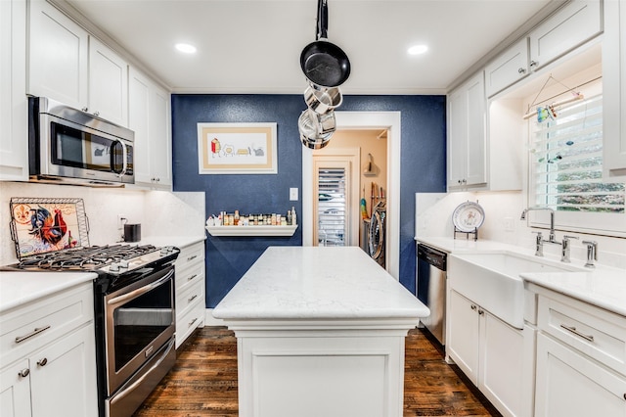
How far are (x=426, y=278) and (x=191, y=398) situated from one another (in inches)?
85.3

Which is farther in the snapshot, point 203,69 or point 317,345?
point 203,69

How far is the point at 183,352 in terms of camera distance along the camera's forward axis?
2.55 meters

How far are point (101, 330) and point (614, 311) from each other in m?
2.24

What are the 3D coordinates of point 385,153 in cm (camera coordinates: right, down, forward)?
(123, -93, 491)

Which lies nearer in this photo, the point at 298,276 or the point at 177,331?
the point at 298,276

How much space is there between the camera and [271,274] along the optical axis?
148 cm

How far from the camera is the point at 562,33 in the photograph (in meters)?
1.64

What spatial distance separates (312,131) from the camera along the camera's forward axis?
6.19 ft

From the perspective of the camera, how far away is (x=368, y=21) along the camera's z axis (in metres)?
1.86

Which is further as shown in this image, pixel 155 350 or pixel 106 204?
pixel 106 204

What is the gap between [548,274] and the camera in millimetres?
1440

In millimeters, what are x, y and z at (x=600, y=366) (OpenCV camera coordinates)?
(1084, 596, 1102)

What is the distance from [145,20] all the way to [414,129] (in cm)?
249

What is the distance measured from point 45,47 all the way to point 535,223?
11.2 ft

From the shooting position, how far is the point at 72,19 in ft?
5.78

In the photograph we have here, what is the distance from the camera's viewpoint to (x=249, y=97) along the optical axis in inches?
121

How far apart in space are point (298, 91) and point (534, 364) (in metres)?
2.82

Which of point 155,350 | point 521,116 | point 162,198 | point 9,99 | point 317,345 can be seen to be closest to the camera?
point 317,345

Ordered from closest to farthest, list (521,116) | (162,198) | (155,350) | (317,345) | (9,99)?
1. (317,345)
2. (9,99)
3. (155,350)
4. (521,116)
5. (162,198)

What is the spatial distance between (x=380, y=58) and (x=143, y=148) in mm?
2141

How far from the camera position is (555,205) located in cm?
211

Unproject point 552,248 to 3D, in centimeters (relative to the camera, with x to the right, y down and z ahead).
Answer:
(170, 28, 207)
